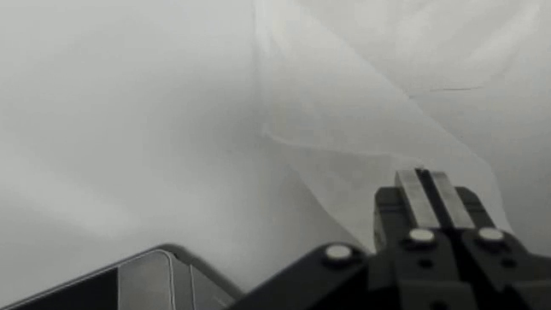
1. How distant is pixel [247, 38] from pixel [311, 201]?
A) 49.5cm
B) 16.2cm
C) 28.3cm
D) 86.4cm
B
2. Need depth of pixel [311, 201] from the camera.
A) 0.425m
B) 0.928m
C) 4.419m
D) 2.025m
A
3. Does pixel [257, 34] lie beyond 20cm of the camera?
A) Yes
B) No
A
